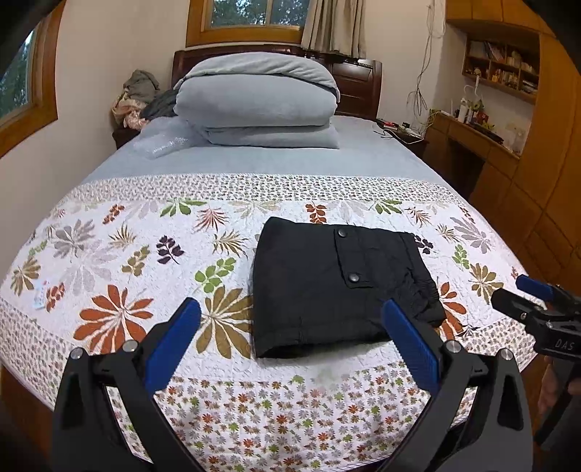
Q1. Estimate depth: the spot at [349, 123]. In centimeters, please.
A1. About 147.6 centimeters

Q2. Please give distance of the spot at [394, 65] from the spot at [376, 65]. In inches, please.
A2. About 9.6 inches

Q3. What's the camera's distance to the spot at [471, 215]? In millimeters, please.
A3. About 661 millimeters

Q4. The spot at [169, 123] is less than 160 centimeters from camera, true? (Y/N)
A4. Y

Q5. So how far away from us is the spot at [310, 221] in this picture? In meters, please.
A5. About 0.583 meters

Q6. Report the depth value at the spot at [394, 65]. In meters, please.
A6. About 1.516 meters

